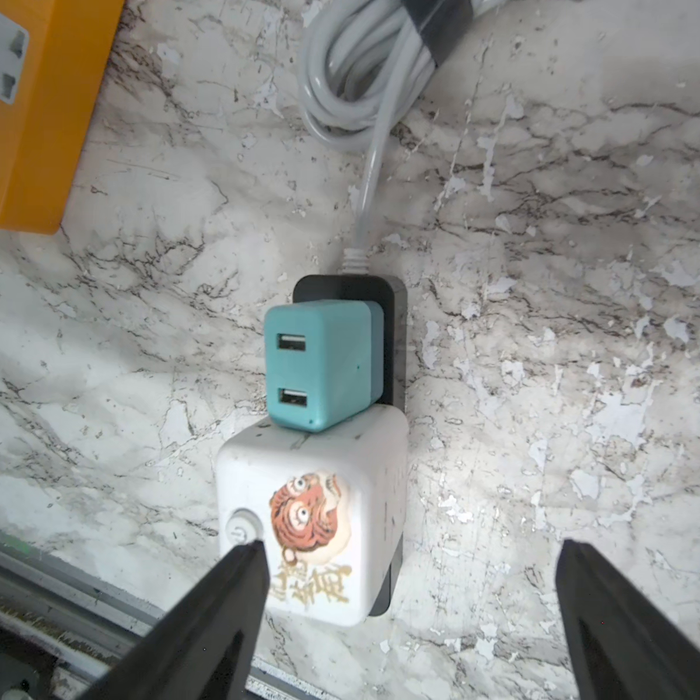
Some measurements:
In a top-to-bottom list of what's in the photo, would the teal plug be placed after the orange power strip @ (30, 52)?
yes
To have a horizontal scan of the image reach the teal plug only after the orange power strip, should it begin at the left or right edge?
left
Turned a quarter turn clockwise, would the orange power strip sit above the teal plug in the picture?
yes
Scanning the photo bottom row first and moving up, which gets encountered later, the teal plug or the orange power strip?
the orange power strip
